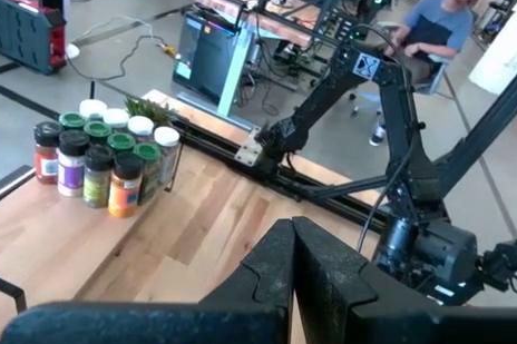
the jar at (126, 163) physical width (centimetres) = 4.4
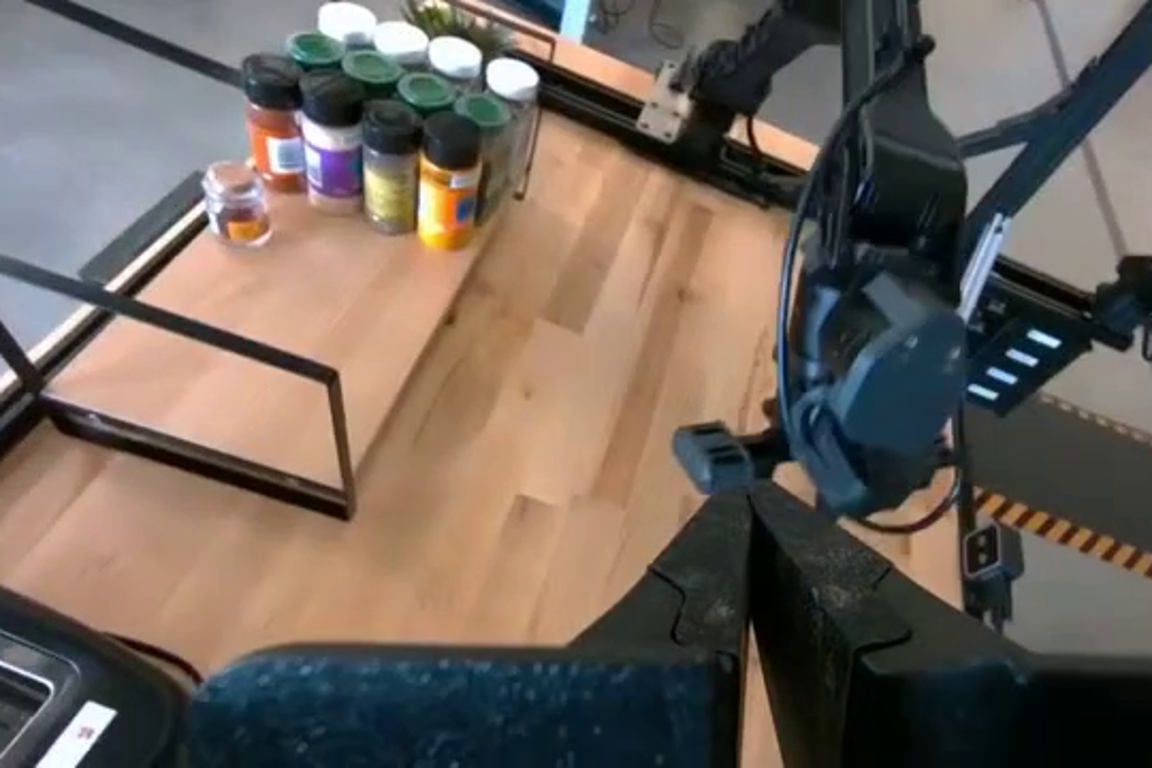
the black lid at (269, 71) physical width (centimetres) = 3.7
